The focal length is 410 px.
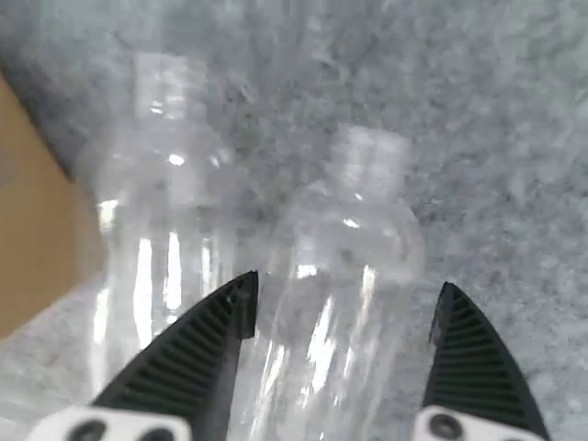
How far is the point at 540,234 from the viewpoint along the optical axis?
0.129 m

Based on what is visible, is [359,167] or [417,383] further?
[417,383]

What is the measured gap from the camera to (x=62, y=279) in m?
0.114

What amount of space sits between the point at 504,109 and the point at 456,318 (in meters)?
0.061

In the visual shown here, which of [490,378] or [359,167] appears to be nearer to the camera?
[490,378]

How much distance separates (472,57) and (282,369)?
0.111m

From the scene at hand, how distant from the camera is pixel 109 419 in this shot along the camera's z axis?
0.240 feet

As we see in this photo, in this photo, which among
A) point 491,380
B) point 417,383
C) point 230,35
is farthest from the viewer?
point 417,383

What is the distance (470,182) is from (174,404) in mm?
100

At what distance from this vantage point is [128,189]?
0.134 m

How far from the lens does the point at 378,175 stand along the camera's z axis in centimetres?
12.7

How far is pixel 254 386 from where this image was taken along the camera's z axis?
5.57 inches

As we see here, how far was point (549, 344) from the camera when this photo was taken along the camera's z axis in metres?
0.141

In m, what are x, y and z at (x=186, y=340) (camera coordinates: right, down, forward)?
(-0.028, 0.029, 0.099)

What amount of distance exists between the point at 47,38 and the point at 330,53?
84 millimetres

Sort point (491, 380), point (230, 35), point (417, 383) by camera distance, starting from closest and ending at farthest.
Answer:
point (491, 380), point (230, 35), point (417, 383)

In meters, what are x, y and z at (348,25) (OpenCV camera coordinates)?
(0.013, -0.054, 0.115)

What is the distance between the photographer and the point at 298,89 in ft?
0.396

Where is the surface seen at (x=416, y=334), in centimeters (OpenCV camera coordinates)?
(3.9, 3.9, 14.3)

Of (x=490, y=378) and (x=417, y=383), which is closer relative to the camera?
(x=490, y=378)

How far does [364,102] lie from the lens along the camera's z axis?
0.121 m

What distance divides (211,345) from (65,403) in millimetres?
106

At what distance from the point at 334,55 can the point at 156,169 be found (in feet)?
0.212
